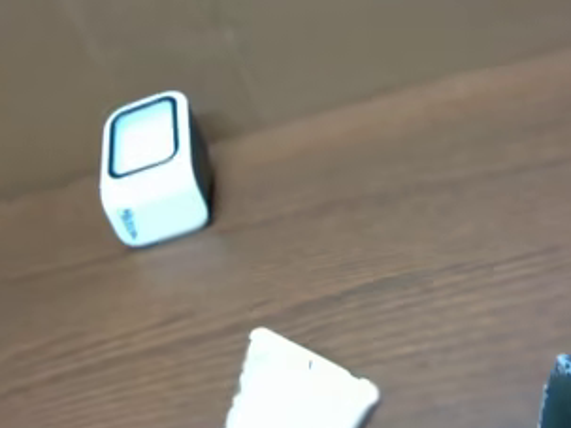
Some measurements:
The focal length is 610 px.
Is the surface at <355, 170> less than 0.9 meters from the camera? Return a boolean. True
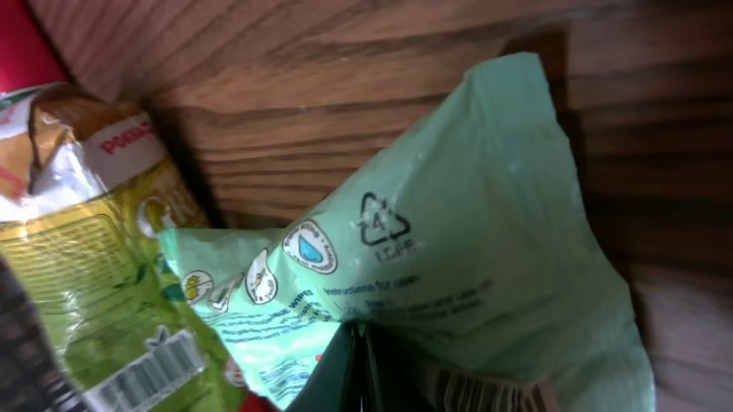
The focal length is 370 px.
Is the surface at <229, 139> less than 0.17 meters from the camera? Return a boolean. True
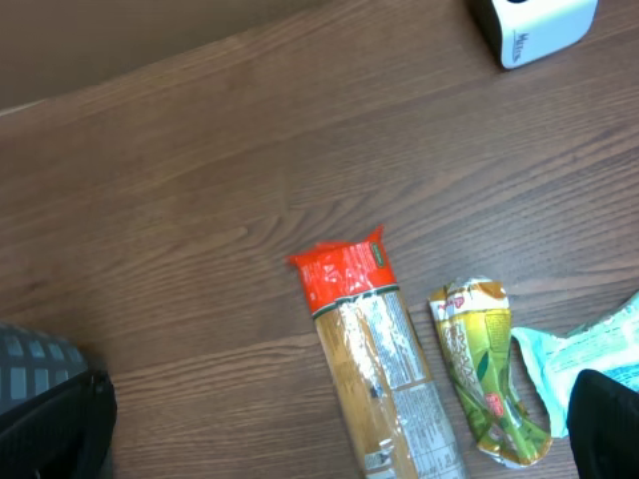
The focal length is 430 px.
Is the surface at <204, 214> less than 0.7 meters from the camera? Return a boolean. True
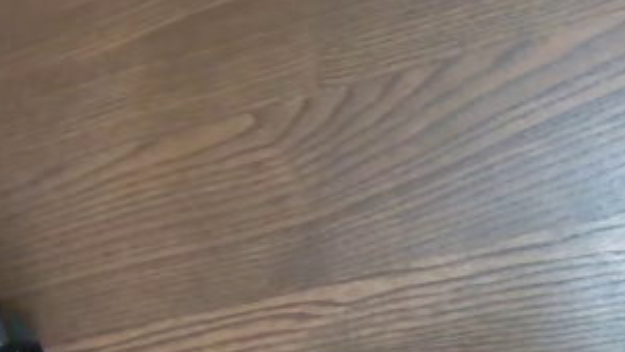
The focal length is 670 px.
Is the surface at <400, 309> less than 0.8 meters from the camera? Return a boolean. True
